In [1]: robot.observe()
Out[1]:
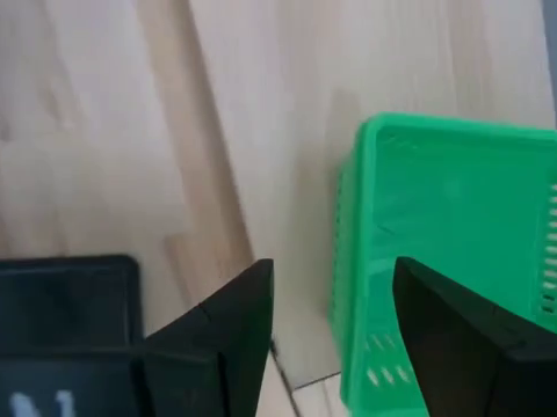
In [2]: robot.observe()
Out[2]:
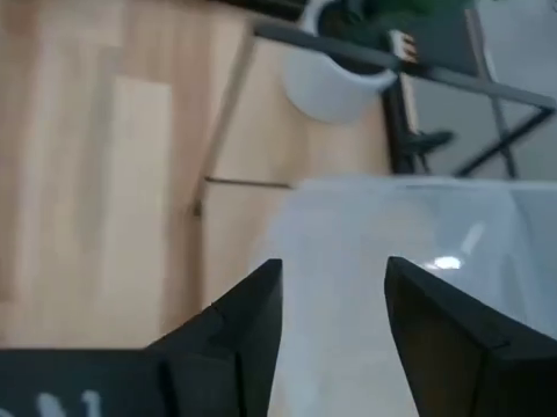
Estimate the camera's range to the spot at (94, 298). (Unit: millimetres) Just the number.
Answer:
267
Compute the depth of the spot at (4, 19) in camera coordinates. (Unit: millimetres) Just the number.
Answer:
308
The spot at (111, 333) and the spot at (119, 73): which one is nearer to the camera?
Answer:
spot at (111, 333)
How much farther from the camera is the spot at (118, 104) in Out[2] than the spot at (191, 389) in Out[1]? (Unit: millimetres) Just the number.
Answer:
271
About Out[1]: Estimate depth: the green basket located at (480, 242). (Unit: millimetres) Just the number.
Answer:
214
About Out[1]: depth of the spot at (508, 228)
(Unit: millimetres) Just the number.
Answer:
217
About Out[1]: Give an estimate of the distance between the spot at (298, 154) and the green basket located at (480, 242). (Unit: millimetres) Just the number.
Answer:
120
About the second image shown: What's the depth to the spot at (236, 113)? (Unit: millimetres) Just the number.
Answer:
355
